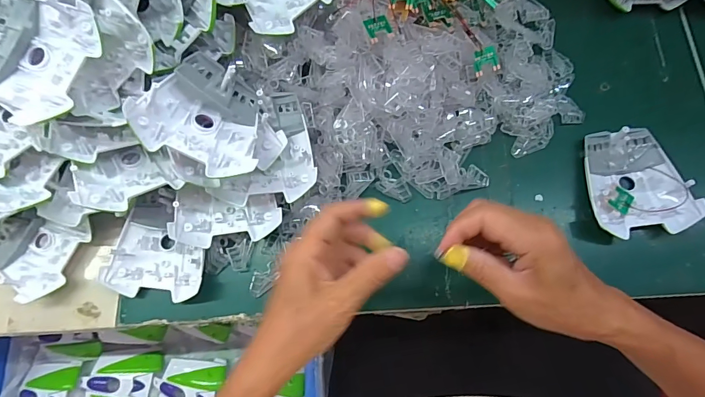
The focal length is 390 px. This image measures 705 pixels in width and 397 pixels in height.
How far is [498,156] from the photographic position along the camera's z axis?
0.416m

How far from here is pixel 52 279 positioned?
0.409m

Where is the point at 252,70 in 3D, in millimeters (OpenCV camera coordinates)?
(-102, -133, 407)

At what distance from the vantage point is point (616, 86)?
0.426m

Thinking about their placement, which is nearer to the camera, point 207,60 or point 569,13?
point 207,60

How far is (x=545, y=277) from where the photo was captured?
253 millimetres

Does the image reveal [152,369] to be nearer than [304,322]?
No

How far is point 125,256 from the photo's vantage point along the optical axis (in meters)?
0.410

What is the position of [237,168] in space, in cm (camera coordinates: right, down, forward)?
(-9.6, -2.5, 33.4)

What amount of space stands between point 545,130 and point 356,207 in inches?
9.76

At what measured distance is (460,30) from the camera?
38.6 cm

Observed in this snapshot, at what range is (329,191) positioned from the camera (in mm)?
385

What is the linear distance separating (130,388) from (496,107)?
59.7cm

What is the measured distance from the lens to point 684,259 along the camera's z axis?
37.4 cm

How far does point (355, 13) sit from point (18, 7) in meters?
0.279

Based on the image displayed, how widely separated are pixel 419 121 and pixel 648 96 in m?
0.269

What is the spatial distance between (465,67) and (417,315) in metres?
0.263

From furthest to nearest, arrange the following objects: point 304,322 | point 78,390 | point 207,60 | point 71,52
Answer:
point 78,390
point 207,60
point 71,52
point 304,322

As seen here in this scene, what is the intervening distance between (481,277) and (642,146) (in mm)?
270

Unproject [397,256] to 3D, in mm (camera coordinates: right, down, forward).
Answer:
(33, 41, 281)

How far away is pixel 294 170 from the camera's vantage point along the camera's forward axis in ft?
1.255

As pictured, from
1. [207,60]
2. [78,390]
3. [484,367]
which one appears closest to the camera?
[207,60]

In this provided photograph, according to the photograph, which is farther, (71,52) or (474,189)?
(474,189)
